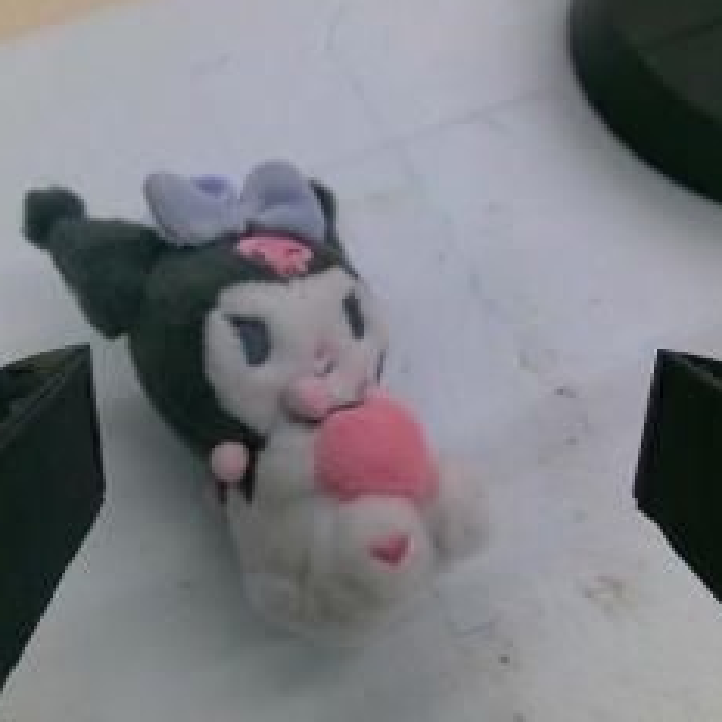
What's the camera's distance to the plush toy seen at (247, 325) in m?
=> 0.148m
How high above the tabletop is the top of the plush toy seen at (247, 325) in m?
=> 0.064m
